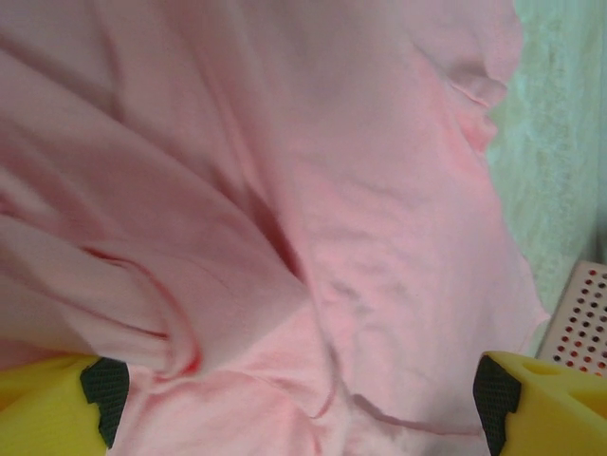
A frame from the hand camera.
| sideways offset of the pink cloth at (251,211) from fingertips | 1.9 centimetres to the left. |
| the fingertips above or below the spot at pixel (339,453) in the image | Above. |
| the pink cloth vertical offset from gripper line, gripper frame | 1.5 centimetres up. |
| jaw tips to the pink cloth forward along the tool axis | 6.5 centimetres. |
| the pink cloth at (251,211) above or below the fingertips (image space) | Above. |
